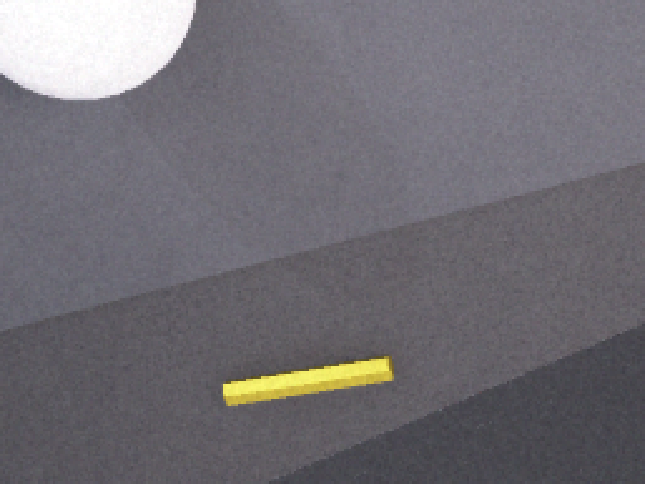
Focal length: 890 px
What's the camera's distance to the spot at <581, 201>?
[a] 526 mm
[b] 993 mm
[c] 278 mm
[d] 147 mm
c
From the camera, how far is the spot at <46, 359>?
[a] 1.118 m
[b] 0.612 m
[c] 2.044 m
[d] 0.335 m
d
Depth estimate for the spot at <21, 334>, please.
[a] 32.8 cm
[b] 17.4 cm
a
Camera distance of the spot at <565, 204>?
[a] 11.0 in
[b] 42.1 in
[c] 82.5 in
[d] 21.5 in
a
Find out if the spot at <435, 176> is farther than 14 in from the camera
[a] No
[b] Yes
a
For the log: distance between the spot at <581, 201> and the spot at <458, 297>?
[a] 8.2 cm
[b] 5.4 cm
b
